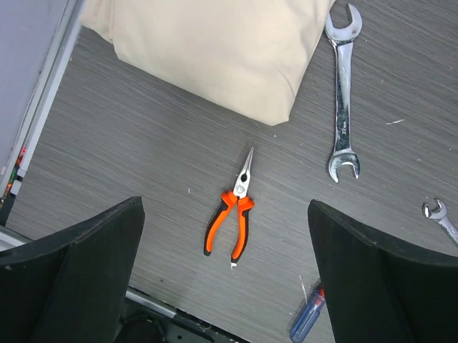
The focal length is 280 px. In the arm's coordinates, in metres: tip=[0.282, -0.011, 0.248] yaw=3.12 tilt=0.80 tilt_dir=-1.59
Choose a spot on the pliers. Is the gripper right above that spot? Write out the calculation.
Pliers: pixel (237, 196)
Spot straight below the gripper: (226, 171)
Offset right in the image ≈ 0.015 m
Offset up in the image ≈ -0.032 m
Image right, in the arm's axes = (cos(yaw), sin(yaw)) = (cos(3.12), sin(3.12)) = (-1.000, 0.022)
Image up, in the arm's axes = (-sin(yaw), cos(yaw)) = (-0.022, -1.000)
Move = offset right × image right + offset up × image up = 0.015 × (-1.000, 0.022) + (-0.032) × (-0.022, -1.000) = (-0.014, 0.032) m
Goal = tip + move = (0.282, -0.011) + (-0.014, 0.032) = (0.268, 0.021) m
Distance to move = √((-0.014)² + 0.032²) = 0.035 m
Lined up (within 0.02 m)? 0.035 ≥ 0.02, so no
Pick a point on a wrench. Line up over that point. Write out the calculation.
Wrench: pixel (340, 38)
Spot straight below the gripper: (226, 171)
Offset right in the image ≈ 0.143 m
Offset up in the image ≈ 0.170 m
Image right, in the arm's axes = (cos(yaw), sin(yaw)) = (cos(3.12), sin(3.12)) = (-1.000, 0.022)
Image up, in the arm's axes = (-sin(yaw), cos(yaw)) = (-0.022, -1.000)
Move = offset right × image right + offset up × image up = 0.143 × (-1.000, 0.022) + 0.170 × (-0.022, -1.000) = (-0.147, -0.167) m
Goal = tip + move = (0.282, -0.011) + (-0.147, -0.167) = (0.135, -0.178) m
Distance to move = √((-0.147)² + (-0.167)²) = 0.222 m
Lined up already (within 0.02 m)? 0.222 ≥ 0.02, so no
